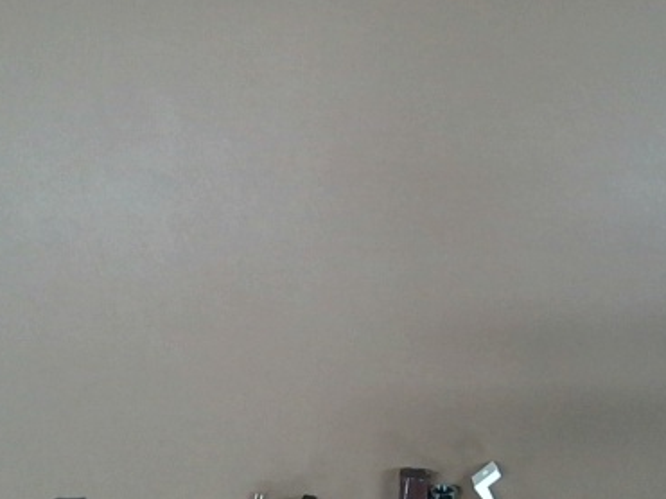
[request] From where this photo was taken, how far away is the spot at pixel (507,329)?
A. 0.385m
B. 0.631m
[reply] B
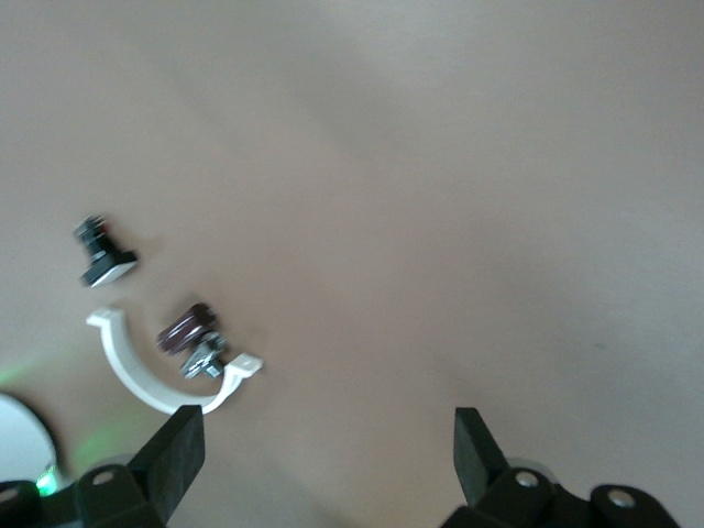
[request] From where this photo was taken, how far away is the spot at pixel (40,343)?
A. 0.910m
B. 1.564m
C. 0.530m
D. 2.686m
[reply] C
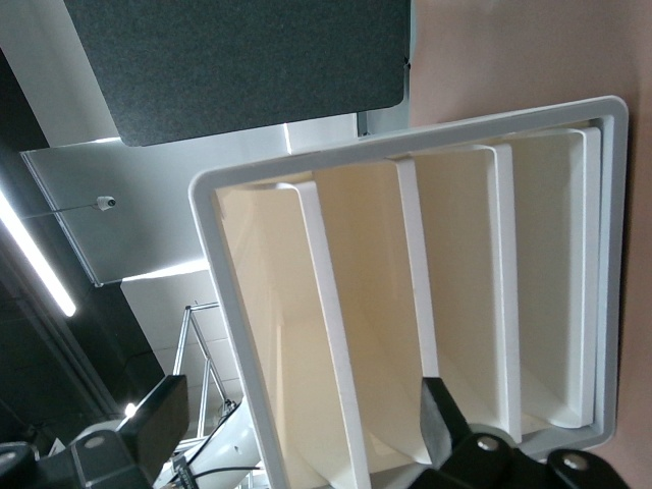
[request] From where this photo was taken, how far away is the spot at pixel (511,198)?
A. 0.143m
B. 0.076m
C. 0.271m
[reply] C
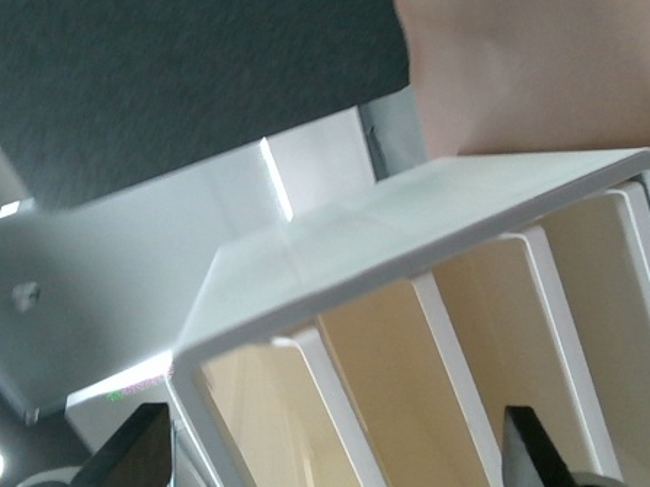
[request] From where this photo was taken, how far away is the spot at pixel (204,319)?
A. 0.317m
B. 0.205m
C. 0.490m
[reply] A
